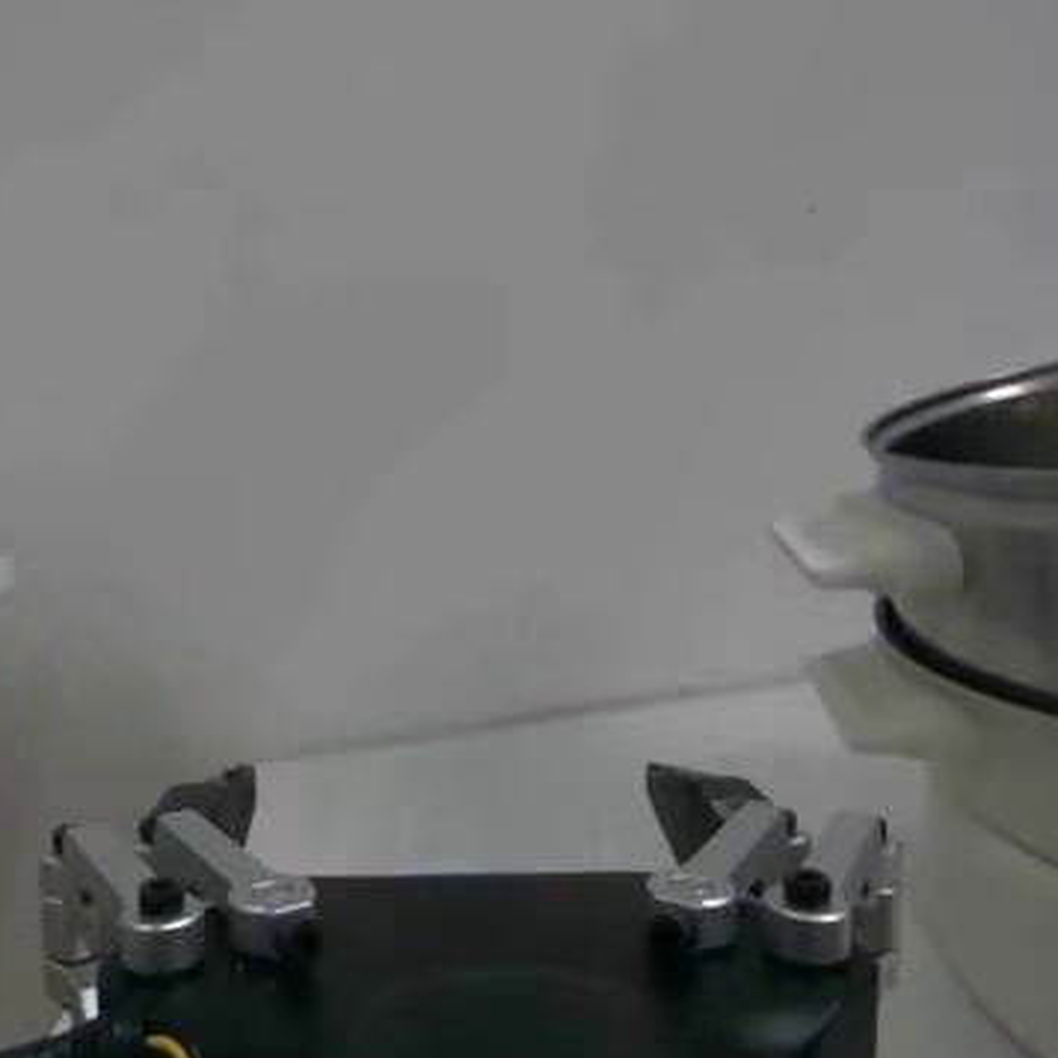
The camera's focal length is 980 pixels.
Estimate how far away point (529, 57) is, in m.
0.642
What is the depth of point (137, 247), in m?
0.703
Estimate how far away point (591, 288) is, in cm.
67.0
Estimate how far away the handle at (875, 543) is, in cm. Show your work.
Physical size ≈ 5.8 cm
Edges: (780, 543), (955, 543)
Apparent size = 955 - 780 = 175 px
Depth = focal length × physical size / apparent size = 980 × 5.8 / 175 = 32.5 cm
